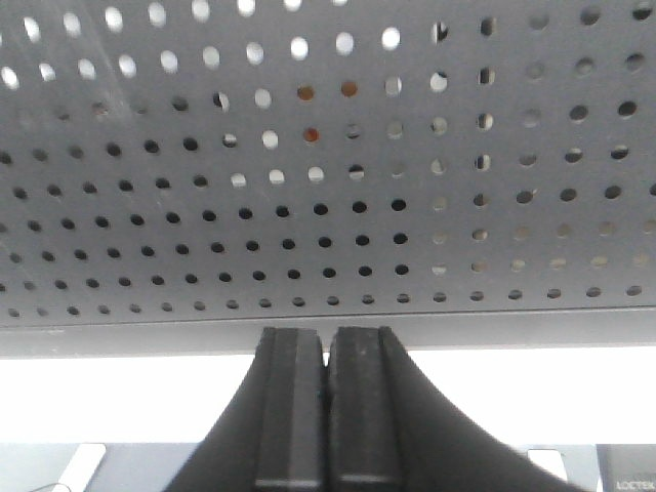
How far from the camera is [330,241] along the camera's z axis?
216mm

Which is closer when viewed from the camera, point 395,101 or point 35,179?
point 395,101

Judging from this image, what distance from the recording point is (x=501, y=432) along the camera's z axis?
22.2 centimetres

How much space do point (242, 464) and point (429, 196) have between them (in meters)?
0.146

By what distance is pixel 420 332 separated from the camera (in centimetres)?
23.1

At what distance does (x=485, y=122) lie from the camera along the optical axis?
0.184 meters

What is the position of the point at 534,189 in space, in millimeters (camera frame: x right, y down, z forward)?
(79, -15, 193)

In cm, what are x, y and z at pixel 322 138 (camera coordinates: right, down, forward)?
(-0.1, -3.4, 19.1)

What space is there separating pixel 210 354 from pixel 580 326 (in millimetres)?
170

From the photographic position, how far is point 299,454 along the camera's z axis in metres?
0.072

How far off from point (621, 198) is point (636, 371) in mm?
80

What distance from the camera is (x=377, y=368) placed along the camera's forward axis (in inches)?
3.64

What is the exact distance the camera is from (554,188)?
19.2 cm

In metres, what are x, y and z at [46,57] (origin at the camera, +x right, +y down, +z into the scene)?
(-0.102, -0.063, 0.187)

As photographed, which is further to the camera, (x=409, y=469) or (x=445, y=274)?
(x=445, y=274)

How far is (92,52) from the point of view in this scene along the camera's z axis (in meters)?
0.184

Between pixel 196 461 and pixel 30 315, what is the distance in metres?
0.219

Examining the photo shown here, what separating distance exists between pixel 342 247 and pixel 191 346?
9.5 centimetres

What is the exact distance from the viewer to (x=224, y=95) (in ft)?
0.612

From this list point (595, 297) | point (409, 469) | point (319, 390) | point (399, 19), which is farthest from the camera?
point (595, 297)

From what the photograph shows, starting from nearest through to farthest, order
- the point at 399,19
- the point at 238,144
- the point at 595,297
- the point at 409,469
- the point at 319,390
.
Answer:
the point at 409,469 < the point at 319,390 < the point at 399,19 < the point at 238,144 < the point at 595,297

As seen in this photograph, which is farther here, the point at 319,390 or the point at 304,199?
the point at 304,199
